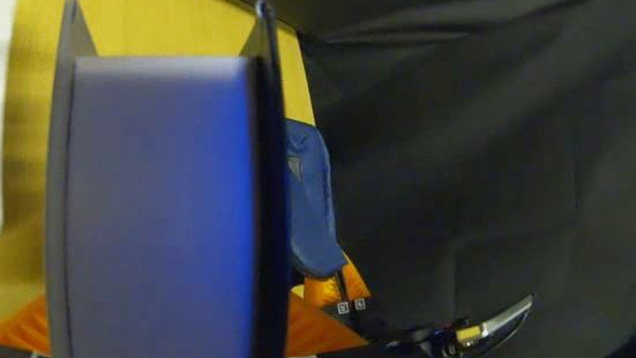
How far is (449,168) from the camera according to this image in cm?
67.1

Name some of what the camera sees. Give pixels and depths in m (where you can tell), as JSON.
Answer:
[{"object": "black-covered book", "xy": [159, 211], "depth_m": 0.067}, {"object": "schoolbag", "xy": [311, 200]}]

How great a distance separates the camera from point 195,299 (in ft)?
0.225

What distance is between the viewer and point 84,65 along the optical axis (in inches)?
2.38

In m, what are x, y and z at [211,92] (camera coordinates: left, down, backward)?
(0.022, -0.020, -0.072)

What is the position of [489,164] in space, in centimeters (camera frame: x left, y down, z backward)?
(-34.0, -1.4, -66.5)

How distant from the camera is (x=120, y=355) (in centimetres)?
6.3

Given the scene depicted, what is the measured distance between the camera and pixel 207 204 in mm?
71

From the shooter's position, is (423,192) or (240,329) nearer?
(240,329)

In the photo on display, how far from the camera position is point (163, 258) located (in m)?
0.067

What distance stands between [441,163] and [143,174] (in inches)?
25.56

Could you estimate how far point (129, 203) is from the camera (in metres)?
0.064

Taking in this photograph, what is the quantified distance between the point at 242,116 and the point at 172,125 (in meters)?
0.015

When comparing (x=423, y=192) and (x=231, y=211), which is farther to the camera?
(x=423, y=192)

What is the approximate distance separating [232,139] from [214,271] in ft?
0.102

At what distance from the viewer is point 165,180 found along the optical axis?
0.068 meters
